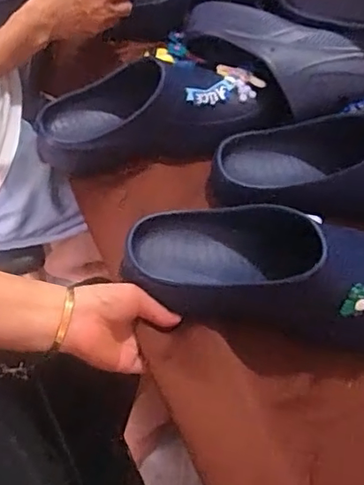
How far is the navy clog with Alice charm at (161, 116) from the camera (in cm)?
61.4
